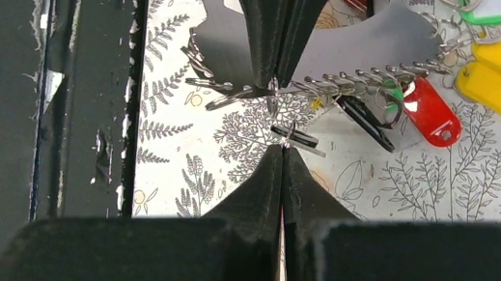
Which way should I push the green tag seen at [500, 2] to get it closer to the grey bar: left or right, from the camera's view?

left

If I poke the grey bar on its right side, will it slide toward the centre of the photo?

yes

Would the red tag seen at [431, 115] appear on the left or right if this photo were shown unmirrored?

right

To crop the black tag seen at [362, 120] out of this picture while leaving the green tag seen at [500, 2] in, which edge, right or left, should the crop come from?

left

